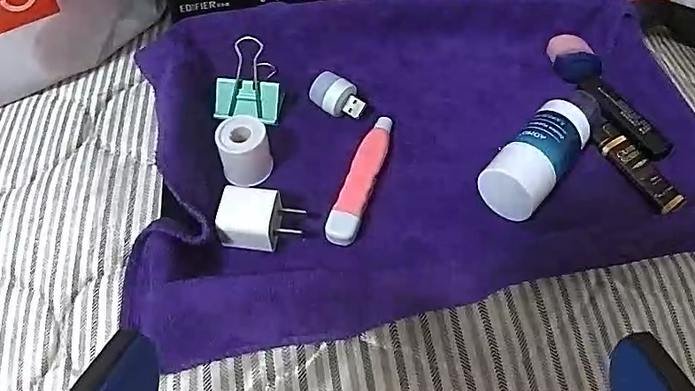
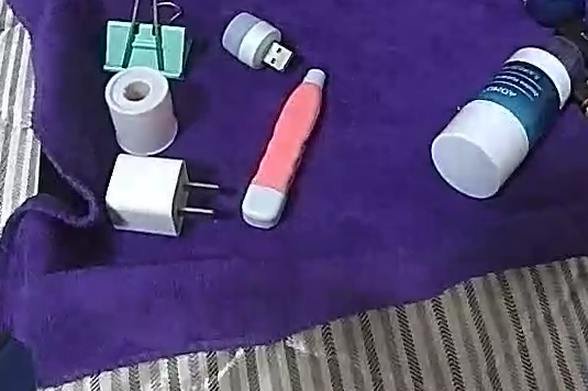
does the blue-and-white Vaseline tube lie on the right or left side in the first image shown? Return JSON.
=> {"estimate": "right"}
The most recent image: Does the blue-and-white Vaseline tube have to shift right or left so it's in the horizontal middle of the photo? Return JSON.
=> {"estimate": "left"}
